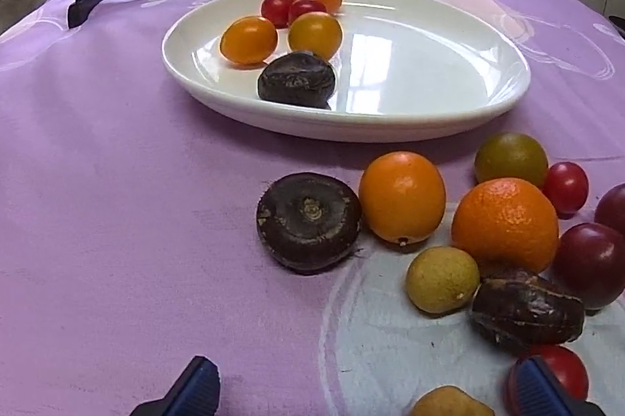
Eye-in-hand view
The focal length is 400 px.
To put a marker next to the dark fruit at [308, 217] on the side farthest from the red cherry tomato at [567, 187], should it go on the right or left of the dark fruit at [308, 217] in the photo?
left

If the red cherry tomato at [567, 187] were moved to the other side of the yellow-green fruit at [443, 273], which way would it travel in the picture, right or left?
left

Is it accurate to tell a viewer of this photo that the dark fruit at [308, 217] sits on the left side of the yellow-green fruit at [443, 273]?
yes

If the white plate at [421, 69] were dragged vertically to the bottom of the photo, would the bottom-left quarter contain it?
no

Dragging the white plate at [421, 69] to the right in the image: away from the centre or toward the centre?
away from the centre

